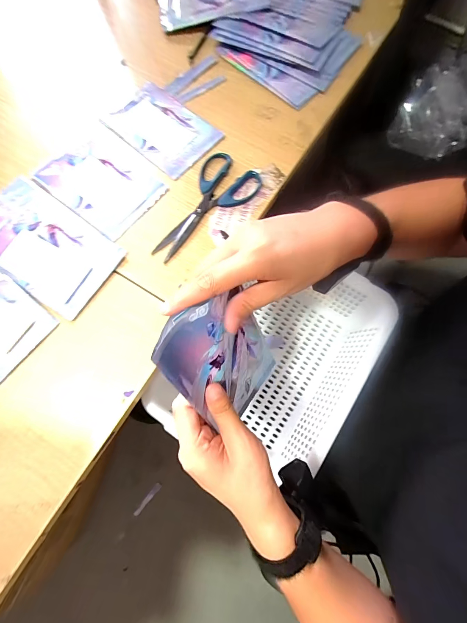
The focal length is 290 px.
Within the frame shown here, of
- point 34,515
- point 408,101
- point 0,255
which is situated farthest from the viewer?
point 408,101

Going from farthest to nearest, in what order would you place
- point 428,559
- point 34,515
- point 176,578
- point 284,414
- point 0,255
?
point 176,578, point 284,414, point 0,255, point 34,515, point 428,559

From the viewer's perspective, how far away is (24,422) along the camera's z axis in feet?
1.19

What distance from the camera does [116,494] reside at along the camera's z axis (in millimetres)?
1021

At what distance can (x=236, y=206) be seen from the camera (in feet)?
1.47

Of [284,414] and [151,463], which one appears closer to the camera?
[284,414]

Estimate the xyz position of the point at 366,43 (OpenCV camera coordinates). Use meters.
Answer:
(0.253, -0.511, 0.563)

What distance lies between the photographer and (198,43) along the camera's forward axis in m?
0.54

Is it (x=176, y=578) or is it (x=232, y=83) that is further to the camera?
(x=176, y=578)

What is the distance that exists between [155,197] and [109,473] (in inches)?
39.22

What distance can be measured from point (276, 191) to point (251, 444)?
0.37m

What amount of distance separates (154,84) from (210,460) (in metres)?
0.59

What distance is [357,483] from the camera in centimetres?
37.7

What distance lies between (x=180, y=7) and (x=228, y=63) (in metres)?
0.18

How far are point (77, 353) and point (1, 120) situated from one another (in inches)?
16.98

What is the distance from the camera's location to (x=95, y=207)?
441 mm

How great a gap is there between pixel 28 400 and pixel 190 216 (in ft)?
1.06

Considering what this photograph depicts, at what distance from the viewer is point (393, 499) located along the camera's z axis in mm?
287

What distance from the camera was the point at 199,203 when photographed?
449 mm

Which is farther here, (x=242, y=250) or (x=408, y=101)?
(x=408, y=101)

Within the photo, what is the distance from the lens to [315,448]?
1.328 feet

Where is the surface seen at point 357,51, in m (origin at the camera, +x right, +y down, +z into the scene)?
(0.236, -0.494, 0.560)

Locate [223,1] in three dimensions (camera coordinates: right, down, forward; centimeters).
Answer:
(-1.8, -57.2, 54.4)
